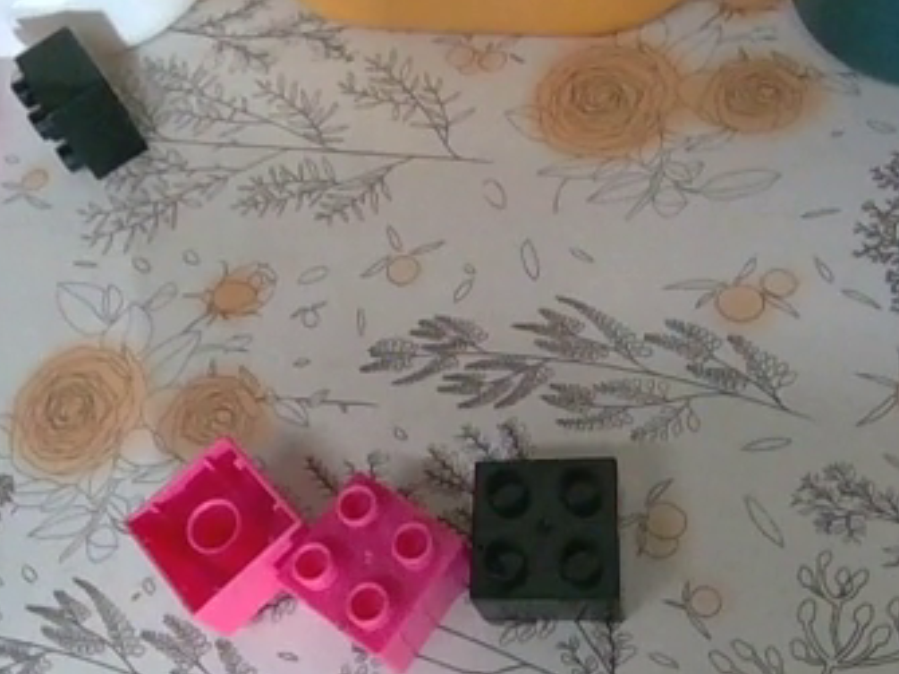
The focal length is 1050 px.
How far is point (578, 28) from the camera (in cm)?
30.7
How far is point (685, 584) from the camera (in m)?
0.233
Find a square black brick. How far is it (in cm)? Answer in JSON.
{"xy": [548, 535], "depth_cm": 22.4}
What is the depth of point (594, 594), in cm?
21.7
